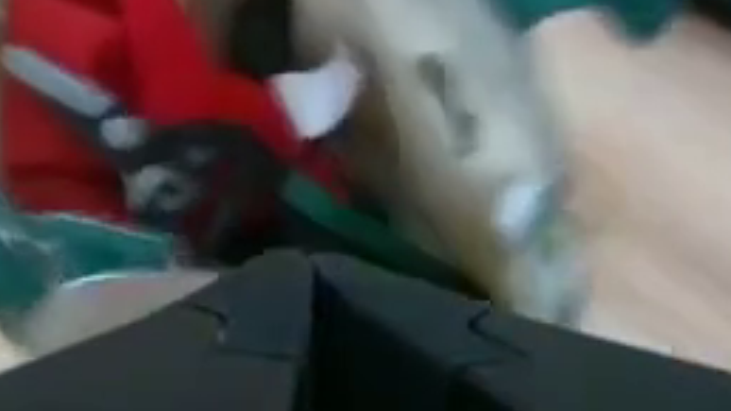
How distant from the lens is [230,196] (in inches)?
9.68

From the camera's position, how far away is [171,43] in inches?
9.94

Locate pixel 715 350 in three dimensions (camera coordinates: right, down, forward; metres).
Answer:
(0.105, 0.043, 0.307)

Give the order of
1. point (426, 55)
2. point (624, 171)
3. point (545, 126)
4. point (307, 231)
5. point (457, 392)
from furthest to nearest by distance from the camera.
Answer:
point (624, 171), point (307, 231), point (426, 55), point (545, 126), point (457, 392)

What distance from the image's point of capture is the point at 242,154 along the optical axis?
0.818 ft

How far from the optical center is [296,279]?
0.09 metres

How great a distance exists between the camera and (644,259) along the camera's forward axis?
1.056 ft

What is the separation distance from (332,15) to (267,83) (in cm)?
3.0

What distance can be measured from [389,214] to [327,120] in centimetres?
3.4

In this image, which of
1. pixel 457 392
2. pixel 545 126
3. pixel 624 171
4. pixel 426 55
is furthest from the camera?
pixel 624 171

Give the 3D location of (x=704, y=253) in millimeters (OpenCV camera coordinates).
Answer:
(108, 15, 322)

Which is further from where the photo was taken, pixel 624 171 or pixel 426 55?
pixel 624 171

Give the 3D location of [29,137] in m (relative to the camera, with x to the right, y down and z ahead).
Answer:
(-0.087, -0.017, 0.228)

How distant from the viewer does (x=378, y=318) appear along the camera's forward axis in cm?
7.4

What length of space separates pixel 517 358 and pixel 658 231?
0.28 m

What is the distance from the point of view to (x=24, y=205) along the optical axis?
22.0 cm

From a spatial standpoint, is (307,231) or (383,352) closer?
(383,352)

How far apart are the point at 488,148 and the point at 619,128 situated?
15.0cm

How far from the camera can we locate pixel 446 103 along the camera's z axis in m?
0.22

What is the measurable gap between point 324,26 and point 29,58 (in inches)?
4.13

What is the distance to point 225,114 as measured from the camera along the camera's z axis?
25.6 centimetres

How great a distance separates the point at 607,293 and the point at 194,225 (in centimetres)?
14.6

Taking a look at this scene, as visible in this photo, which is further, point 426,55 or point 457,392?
point 426,55
